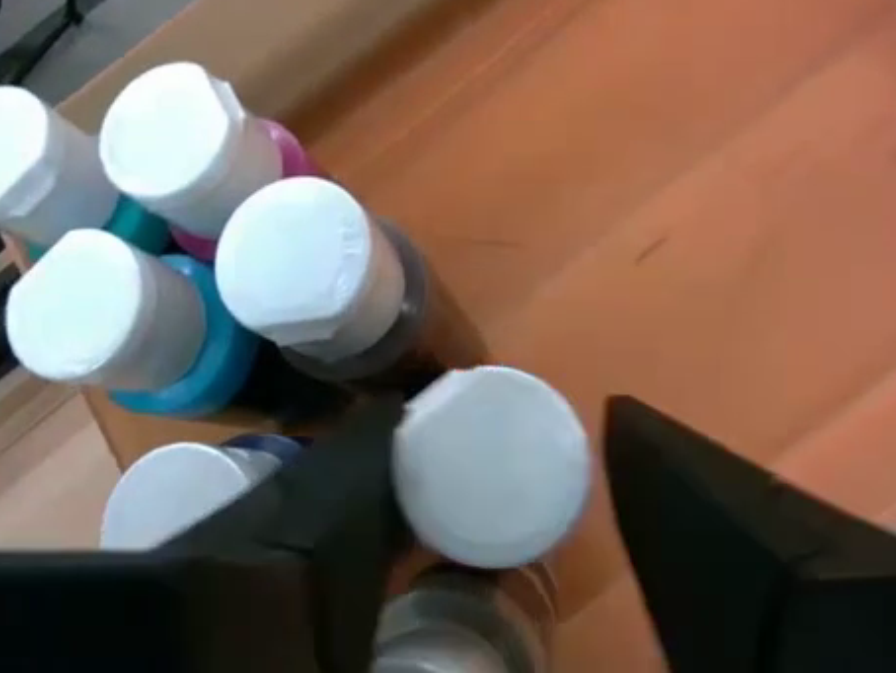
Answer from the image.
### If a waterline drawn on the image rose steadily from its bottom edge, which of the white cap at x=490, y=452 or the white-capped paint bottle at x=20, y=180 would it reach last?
The white-capped paint bottle

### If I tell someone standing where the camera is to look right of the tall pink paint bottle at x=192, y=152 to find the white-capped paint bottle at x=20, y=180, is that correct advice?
No

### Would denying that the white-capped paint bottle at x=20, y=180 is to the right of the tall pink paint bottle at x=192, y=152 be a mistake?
No

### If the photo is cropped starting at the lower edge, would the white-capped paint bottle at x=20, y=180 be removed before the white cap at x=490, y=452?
No

